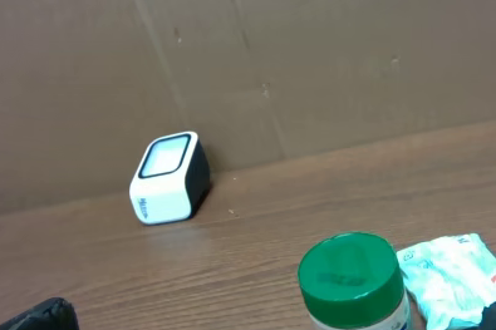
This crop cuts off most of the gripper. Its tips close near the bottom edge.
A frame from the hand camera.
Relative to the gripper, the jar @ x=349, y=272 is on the right.
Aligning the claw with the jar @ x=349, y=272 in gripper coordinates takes 4 centimetres to the right and 9 centimetres down.
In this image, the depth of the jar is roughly 26 centimetres.
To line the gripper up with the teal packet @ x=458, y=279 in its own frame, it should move 13 centimetres to the right and 13 centimetres down.
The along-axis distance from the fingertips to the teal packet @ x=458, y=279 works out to 17 centimetres.
